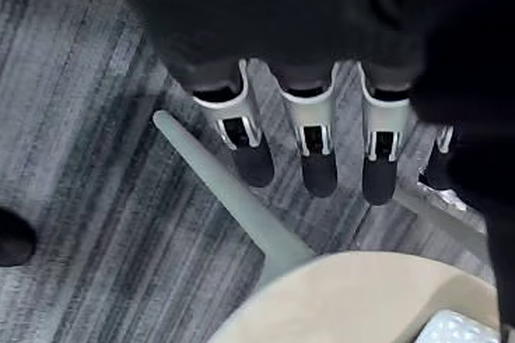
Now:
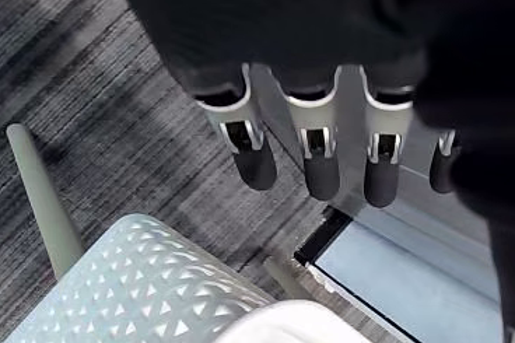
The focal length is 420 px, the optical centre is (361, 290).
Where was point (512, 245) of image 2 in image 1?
on the gripper
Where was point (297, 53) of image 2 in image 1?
on the gripper
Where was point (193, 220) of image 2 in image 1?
hidden
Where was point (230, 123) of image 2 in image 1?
on the gripper
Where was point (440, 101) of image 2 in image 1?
on the gripper
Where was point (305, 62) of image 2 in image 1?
on the gripper
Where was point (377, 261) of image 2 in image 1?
out of view
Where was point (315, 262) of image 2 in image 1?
hidden
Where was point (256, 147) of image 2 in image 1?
on the gripper
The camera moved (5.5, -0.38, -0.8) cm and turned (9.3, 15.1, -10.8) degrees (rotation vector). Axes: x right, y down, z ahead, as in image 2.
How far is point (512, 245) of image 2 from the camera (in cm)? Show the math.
Same point in image 1: it moves with the camera, so can't triangulate
Depth by eye ≈ 6.5 cm
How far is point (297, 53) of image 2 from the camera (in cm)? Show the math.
Same point in image 1: it moves with the camera, so can't triangulate
Depth by eye ≈ 6.2 cm
